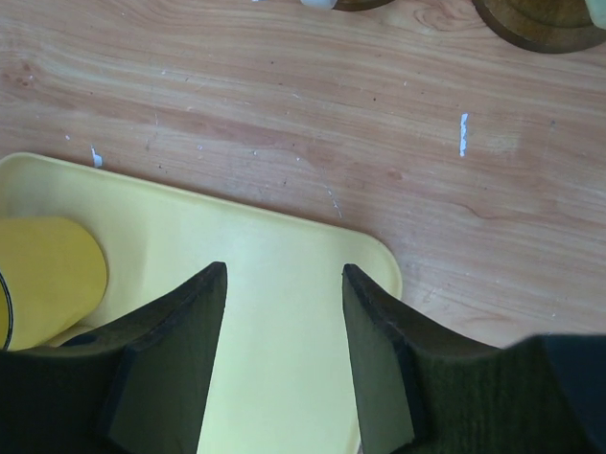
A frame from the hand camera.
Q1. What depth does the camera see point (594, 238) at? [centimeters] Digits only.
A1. 22.6

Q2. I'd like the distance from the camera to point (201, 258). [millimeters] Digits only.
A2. 264

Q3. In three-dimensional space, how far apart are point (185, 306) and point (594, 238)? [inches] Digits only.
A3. 9.6

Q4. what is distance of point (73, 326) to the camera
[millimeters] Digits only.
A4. 283

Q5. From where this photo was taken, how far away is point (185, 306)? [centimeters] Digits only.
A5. 9.8

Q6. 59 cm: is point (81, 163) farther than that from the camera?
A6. no

